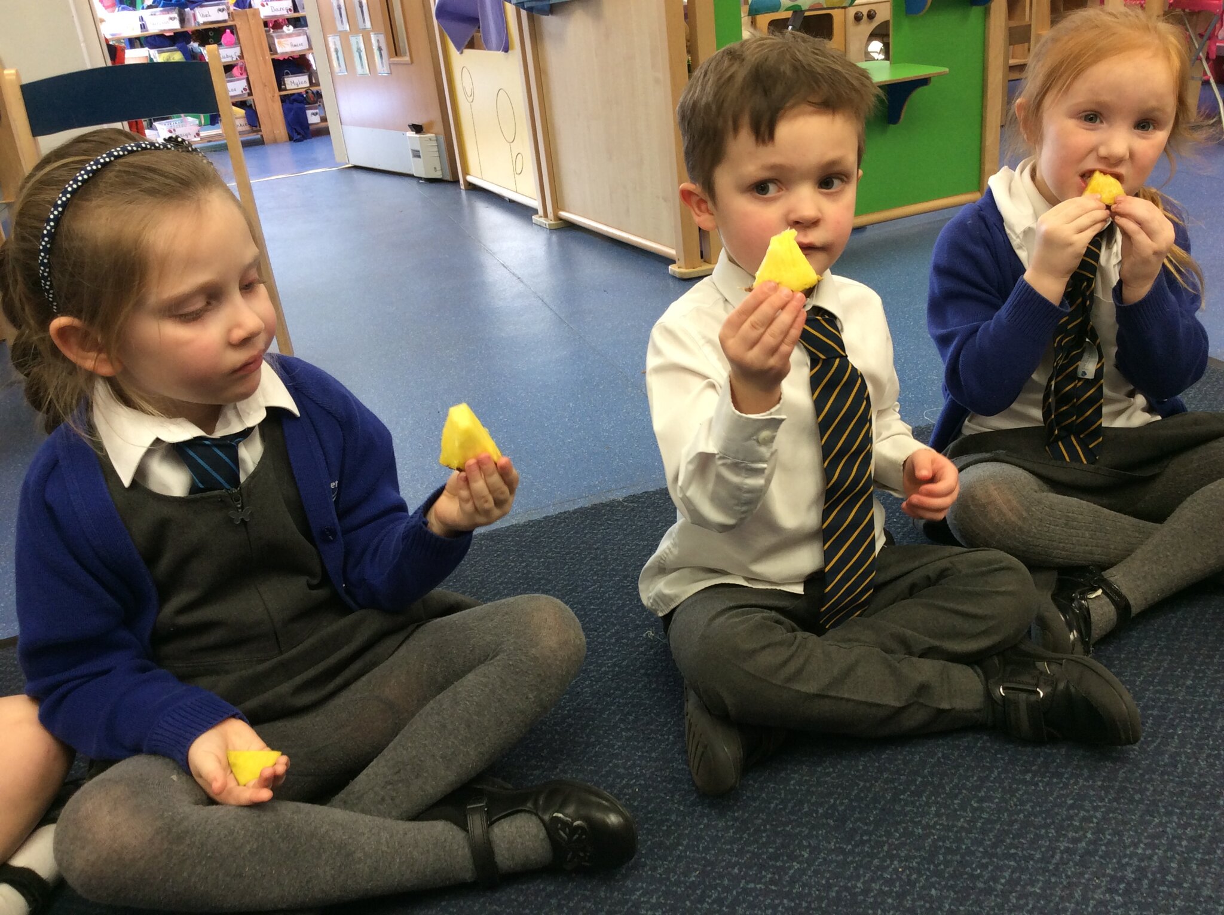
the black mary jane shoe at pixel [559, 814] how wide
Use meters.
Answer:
I'd estimate 0.06 m.
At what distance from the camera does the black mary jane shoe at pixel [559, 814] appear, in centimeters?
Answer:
I'd say 109 cm.
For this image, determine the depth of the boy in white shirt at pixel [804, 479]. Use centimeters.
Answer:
Approximately 120 cm.
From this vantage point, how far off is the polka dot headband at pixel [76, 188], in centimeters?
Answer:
That's 106 cm.
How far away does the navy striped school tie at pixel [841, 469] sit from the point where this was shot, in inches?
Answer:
The camera is 47 in from the navy striped school tie at pixel [841, 469].
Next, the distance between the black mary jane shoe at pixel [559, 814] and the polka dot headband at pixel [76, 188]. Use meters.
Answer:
That's roughly 0.57 m.
